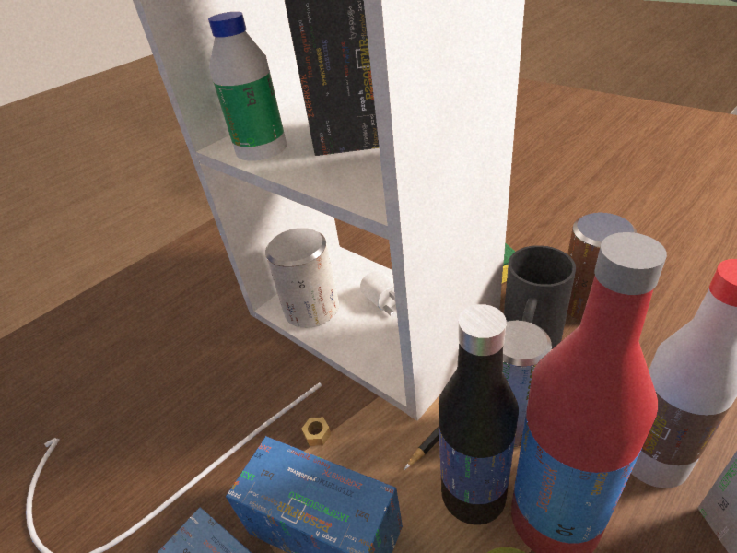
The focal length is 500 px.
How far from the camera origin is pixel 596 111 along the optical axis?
3.455ft

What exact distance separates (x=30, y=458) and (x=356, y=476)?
0.392 m

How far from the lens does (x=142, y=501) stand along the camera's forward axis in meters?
0.500

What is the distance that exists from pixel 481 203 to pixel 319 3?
0.714 feet

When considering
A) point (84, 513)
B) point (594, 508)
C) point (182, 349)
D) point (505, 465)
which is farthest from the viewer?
point (182, 349)

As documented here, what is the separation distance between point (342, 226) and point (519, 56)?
0.461m

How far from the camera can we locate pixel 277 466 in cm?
43.0

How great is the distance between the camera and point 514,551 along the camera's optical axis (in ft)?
1.253

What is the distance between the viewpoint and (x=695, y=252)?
0.688 m

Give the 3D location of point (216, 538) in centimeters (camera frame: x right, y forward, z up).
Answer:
(-13.3, 43.7, -23.0)

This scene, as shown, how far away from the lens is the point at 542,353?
417 millimetres

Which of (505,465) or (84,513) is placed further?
(84,513)

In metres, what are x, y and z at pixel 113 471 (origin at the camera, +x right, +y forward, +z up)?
(-0.271, 0.530, -0.207)

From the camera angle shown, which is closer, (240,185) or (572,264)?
(572,264)

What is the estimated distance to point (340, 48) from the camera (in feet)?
1.383

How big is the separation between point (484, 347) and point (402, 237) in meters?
0.108

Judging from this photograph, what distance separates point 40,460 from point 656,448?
0.623 m

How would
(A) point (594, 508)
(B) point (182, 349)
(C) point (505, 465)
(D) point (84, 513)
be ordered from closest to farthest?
(A) point (594, 508) → (C) point (505, 465) → (D) point (84, 513) → (B) point (182, 349)

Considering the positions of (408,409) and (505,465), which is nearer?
(505,465)

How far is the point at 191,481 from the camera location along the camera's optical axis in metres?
0.506

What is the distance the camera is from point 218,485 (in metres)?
0.505

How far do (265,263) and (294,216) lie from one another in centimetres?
7.4

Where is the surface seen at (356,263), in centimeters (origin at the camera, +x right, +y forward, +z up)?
(-1.8, 73.0, 2.0)
